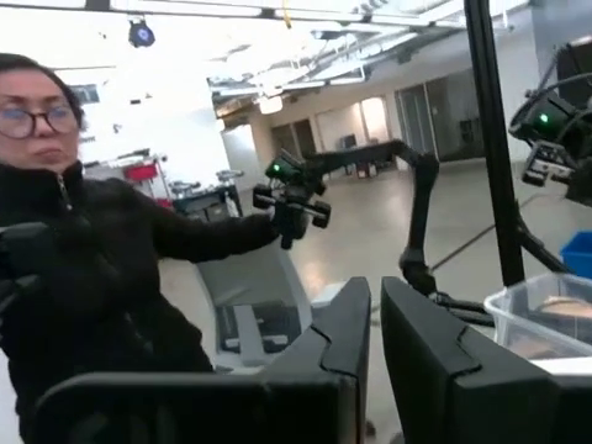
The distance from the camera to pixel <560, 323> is 0.7 m.
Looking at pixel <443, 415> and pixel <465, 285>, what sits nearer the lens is pixel <443, 415>.
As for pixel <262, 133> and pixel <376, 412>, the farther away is pixel <262, 133>.
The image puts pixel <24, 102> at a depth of 0.7 m.
